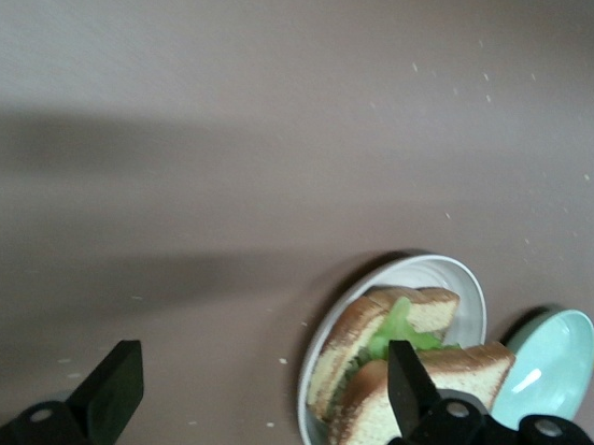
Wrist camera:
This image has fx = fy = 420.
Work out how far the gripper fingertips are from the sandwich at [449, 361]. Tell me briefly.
The separation between the fingertips and the sandwich at [449, 361] measures 18.3 centimeters.
